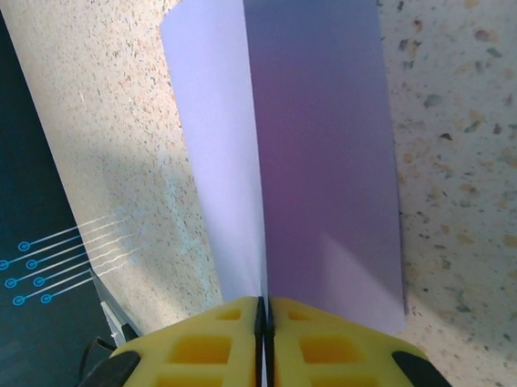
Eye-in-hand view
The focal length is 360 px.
In this image, the depth of the thin pale-purple paper sheet located at <310, 38> is roughly 8.9 cm.
Measured left/right from the fingertips, the thin pale-purple paper sheet located at <310, 38> sits 1.2 cm to the right.
